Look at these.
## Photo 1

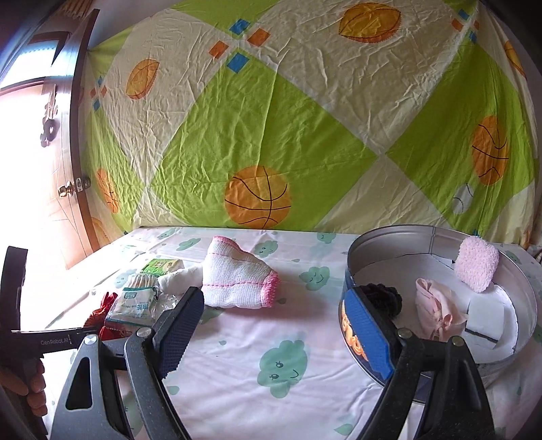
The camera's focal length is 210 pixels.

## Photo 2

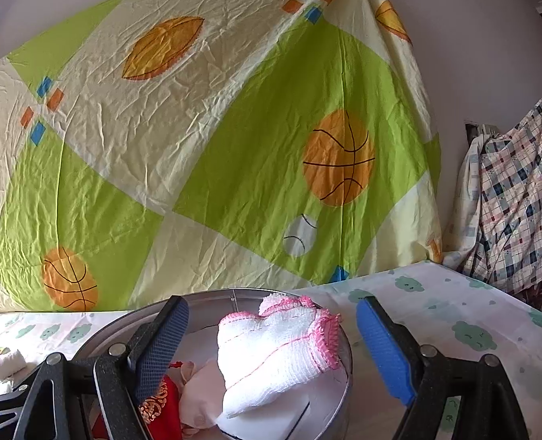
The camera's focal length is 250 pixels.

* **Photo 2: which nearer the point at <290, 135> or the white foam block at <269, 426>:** The white foam block at <269, 426>
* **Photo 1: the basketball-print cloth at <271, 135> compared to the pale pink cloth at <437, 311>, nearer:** The pale pink cloth
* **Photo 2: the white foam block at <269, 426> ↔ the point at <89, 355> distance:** 19.8 cm
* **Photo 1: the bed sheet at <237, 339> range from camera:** 20.3 cm
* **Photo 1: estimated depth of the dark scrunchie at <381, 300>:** 18.9 cm
